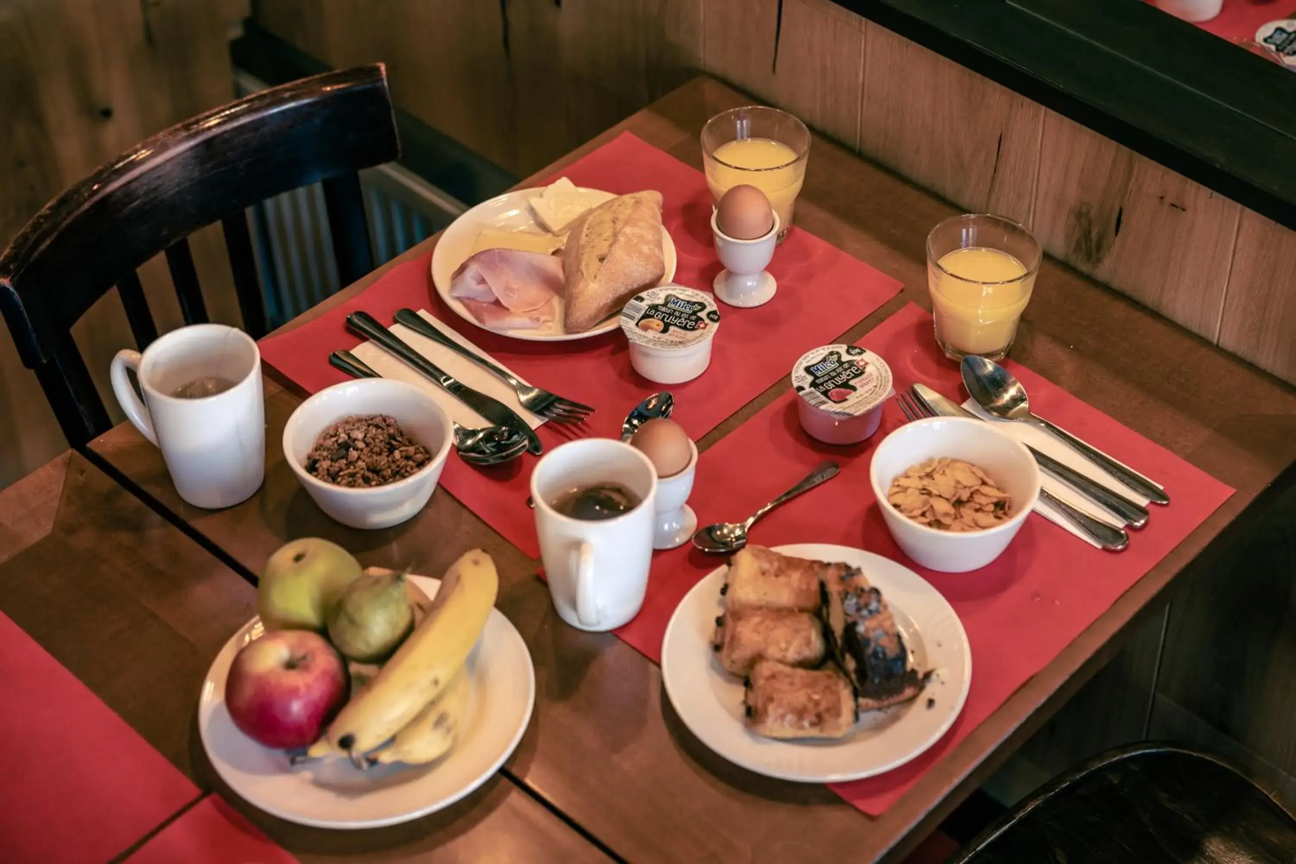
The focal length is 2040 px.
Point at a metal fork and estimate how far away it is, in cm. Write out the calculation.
Location: (1062, 506)
Opposite edges: (898, 395), (1126, 545)
Apparent size = sqrt((1126 - 898)**2 + (545 - 395)**2) = 273 px
Real size ~ 18.3 cm
Depth = focal length * real size / apparent size = 2040 * 18.3 / 273 = 136.7 cm
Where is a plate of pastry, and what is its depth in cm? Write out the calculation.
Location: (817, 662)
Opposite edges: (661, 654), (970, 672)
Apparent size = sqrt((970 - 661)**2 + (672 - 654)**2) = 310 px
Real size ~ 19.0 cm
Depth = focal length * real size / apparent size = 2040 * 19.0 / 310 = 125.0 cm
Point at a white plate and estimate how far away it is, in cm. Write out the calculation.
Location: (382, 781)
Opposite edges: (222, 779), (530, 709)
Apparent size = sqrt((530 - 222)**2 + (779 - 709)**2) = 316 px
Real size ~ 19.1 cm
Depth = focal length * real size / apparent size = 2040 * 19.1 / 316 = 123.3 cm
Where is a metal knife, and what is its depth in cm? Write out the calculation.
Location: (1054, 466)
Opposite edges: (914, 386), (1145, 521)
Apparent size = sqrt((1145 - 914)**2 + (521 - 386)**2) = 268 px
Real size ~ 18.2 cm
Depth = focal length * real size / apparent size = 2040 * 18.2 / 268 = 138.5 cm
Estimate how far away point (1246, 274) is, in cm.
145.6
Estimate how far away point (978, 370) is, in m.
1.456
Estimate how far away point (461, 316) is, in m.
1.522
